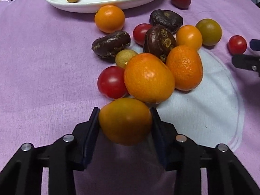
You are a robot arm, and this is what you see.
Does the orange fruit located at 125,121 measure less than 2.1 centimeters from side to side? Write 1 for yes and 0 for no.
0
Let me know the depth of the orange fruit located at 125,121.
About 9.2 centimeters
